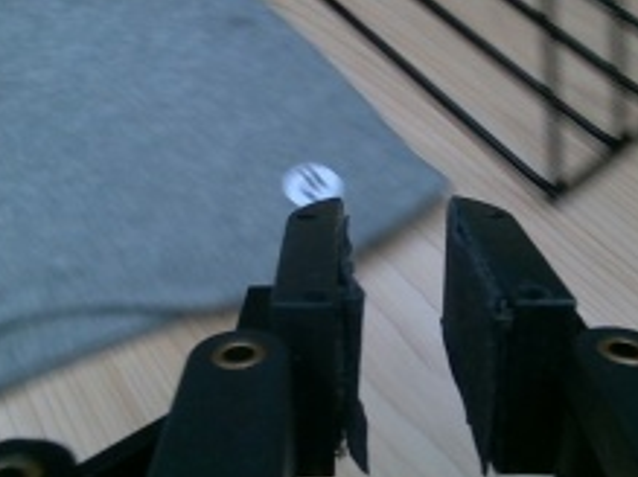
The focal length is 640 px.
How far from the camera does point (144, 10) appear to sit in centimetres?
25.1

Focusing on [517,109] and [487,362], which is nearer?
[487,362]

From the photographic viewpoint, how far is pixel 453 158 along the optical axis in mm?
214

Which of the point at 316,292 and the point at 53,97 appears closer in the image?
the point at 316,292

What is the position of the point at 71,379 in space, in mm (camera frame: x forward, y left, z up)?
(175, 66, -38)

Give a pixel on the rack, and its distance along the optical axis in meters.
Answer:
(540,18), 0.247 meters

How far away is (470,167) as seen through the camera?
0.695 feet

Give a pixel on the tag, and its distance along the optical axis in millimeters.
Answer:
(310, 178), 208 millimeters

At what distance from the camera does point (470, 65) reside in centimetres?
23.7

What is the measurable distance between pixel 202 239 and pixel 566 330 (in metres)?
0.140

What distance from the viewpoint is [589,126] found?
22.0 cm

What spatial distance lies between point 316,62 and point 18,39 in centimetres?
11.4

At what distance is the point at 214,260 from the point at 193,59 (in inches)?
3.45

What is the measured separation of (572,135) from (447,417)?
11.4 centimetres

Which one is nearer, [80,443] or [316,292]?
[316,292]

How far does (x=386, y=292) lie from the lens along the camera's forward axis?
0.188 m

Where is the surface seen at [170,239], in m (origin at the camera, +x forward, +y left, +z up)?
(0.196, 0.045, 0.000)

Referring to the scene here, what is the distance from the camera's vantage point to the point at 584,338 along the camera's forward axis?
2.76 inches

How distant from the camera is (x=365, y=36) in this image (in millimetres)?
243
